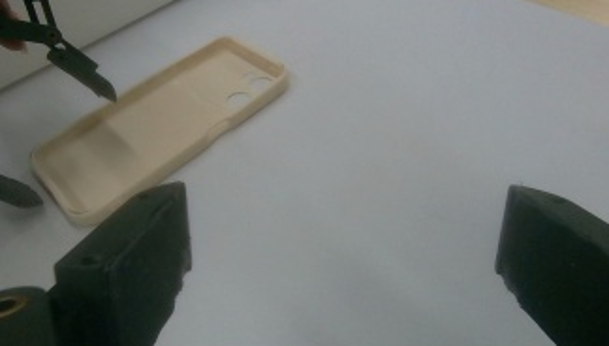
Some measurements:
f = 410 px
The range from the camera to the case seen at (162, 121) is 0.279 m.
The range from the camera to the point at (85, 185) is 0.251 m.
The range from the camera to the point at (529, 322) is 0.177 m.
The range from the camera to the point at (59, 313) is 0.065 m.
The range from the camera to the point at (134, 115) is 0.287 m.
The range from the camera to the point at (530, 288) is 0.085 m.
